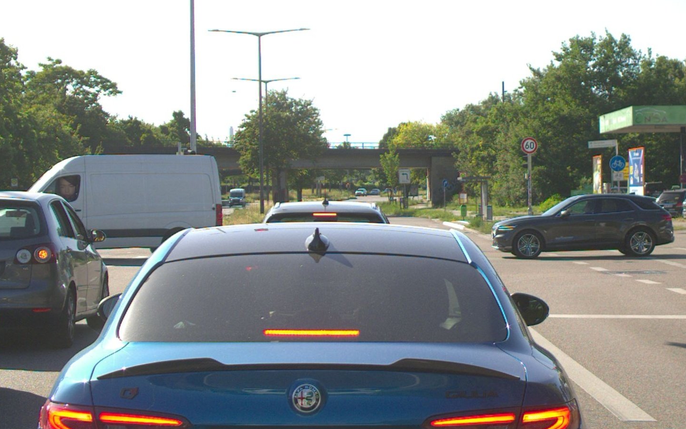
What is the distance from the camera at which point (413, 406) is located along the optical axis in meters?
4.59

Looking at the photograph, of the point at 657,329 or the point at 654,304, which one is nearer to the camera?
the point at 657,329

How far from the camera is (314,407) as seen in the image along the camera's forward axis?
4558 mm

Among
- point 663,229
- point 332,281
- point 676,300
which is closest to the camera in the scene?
point 332,281

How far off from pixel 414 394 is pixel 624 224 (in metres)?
37.4

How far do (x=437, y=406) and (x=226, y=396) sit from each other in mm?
596

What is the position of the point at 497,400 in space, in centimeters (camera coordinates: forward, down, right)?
(464, 53, 44)

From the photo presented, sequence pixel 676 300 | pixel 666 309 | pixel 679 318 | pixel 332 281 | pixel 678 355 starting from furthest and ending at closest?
pixel 676 300 > pixel 666 309 > pixel 679 318 > pixel 678 355 > pixel 332 281

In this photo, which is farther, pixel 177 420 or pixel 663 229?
pixel 663 229

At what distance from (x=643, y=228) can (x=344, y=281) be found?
3715cm

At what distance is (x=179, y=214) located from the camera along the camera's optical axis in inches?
1589

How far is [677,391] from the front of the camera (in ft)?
43.1

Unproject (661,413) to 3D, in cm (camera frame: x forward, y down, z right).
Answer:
(1175, 143, 231)

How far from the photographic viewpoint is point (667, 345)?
1729 centimetres

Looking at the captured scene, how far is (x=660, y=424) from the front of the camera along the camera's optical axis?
36.6ft

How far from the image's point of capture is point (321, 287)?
16.3ft

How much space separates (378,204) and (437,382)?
39.2 feet

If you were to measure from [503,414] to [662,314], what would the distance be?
17355 mm

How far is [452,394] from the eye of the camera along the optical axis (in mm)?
4576

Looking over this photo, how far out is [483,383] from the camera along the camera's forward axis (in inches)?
187

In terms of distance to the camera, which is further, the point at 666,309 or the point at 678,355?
the point at 666,309

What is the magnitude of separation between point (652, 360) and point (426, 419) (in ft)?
37.6

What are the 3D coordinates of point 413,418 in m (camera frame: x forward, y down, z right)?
(4.56, 0.57, 0.20)
